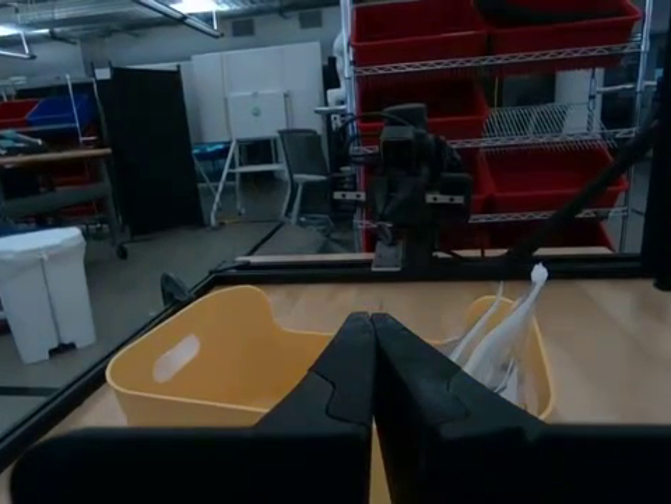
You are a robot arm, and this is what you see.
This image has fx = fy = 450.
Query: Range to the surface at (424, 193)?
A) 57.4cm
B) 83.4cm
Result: A
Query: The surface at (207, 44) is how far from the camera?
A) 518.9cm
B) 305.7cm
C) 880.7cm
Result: A
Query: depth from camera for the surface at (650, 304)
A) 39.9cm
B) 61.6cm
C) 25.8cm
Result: B
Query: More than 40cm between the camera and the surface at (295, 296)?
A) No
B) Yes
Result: B
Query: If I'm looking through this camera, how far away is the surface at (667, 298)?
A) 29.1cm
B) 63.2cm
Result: B
